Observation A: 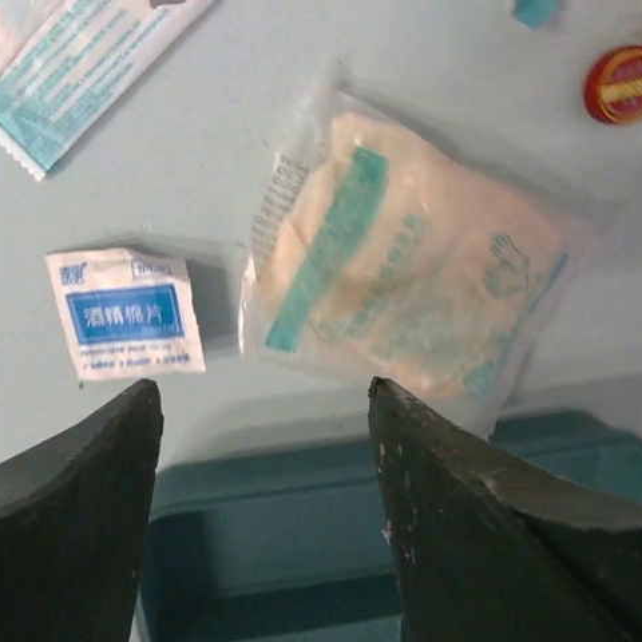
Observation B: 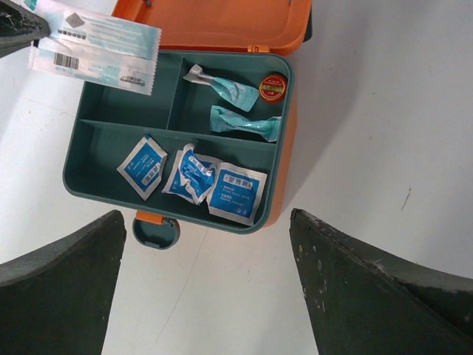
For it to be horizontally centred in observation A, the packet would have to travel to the right.
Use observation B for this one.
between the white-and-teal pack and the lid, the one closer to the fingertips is the white-and-teal pack.
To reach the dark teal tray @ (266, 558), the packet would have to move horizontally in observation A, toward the right.
